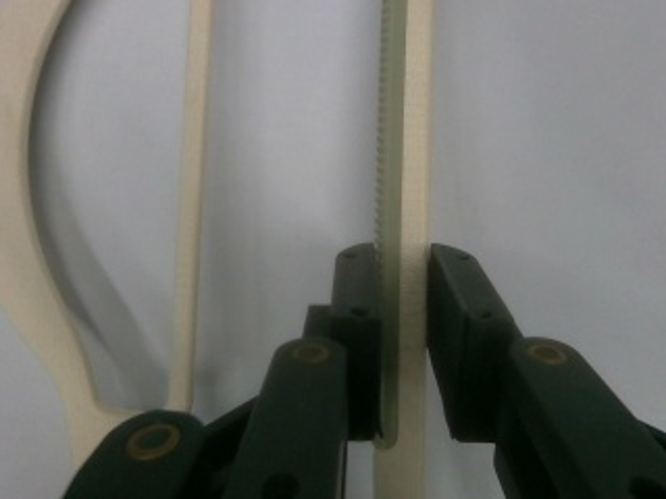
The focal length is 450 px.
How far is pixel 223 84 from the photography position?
0.424 feet

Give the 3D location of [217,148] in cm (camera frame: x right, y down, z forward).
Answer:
(-3.2, -2.9, 13.0)

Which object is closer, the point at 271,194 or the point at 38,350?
the point at 38,350

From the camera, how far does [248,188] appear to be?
13.0cm

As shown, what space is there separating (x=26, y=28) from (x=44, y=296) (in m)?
0.062

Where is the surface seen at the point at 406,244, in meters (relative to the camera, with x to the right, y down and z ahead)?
(0.015, -0.001, 0.091)

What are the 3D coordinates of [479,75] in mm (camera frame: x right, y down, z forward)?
(41, -48, 123)

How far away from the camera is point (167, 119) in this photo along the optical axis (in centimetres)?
13.1

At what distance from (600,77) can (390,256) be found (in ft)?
0.274

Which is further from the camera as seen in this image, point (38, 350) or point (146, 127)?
point (146, 127)

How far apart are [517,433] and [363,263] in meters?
0.043

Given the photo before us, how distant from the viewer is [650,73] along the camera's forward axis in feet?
0.389

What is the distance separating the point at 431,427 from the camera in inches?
4.36

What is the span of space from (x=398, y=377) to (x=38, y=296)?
3.30 inches

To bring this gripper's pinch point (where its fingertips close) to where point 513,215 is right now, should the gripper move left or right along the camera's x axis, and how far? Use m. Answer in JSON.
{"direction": "right", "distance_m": 0.035}

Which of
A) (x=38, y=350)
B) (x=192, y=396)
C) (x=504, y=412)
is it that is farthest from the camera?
(x=192, y=396)

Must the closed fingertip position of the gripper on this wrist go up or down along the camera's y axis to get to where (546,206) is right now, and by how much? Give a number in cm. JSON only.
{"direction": "up", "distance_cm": 1.8}

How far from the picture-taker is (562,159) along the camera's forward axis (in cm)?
12.2

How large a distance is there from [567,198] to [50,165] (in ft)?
0.479

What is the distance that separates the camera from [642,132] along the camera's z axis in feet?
0.393

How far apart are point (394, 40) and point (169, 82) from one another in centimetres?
7.0

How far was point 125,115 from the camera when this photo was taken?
0.132 metres

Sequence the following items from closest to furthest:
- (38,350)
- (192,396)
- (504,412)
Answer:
(504,412), (38,350), (192,396)

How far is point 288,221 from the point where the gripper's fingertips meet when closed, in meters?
0.036

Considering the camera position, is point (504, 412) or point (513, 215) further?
point (513, 215)

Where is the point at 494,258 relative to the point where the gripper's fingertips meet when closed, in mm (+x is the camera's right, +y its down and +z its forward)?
(30, -4, 13)

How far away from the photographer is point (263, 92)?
0.128 metres
